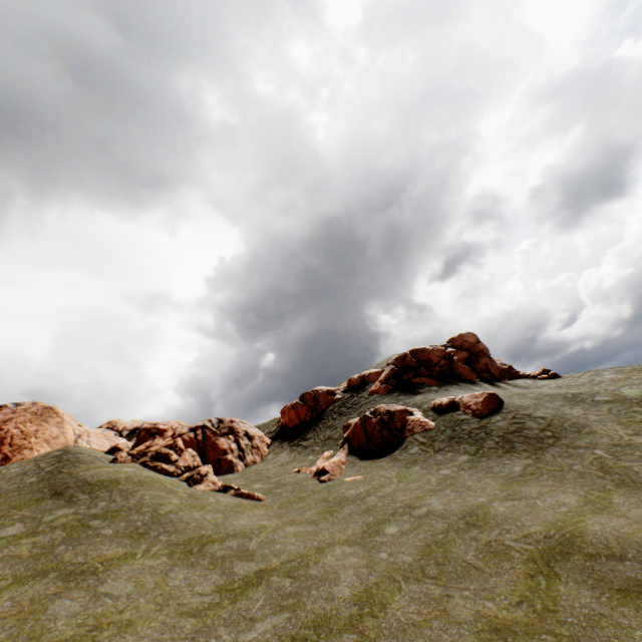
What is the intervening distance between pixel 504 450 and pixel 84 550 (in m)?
20.4

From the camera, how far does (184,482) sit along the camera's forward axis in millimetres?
20500

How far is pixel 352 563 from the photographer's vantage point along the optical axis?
439 inches

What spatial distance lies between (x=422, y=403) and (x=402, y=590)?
1908 centimetres

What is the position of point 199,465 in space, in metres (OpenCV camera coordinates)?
(-8.85, 10.53, 23.31)

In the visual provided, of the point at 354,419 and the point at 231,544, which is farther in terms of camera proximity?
the point at 354,419

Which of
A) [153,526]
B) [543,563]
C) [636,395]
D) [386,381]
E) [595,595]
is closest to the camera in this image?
[595,595]

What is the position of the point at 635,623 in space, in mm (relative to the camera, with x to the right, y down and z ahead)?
(6984, 6717, 7129)

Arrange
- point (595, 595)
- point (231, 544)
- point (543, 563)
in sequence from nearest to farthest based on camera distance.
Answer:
point (595, 595)
point (543, 563)
point (231, 544)

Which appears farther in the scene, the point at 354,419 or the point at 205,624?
the point at 354,419

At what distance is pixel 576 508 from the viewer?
469 inches

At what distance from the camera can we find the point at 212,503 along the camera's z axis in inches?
667

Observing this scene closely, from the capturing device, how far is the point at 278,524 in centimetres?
1482

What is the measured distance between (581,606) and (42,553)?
1685 centimetres

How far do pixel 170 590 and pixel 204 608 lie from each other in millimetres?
1495

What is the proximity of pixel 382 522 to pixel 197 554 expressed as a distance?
7.57 metres

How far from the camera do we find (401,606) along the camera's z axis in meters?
8.85

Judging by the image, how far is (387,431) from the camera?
24.8m

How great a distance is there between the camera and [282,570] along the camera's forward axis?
11.1 meters

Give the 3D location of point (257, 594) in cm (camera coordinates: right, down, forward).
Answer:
(-198, 849, 997)

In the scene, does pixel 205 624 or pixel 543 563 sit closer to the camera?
pixel 205 624

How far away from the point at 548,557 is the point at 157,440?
24.8 meters

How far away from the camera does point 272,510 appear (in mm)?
17000
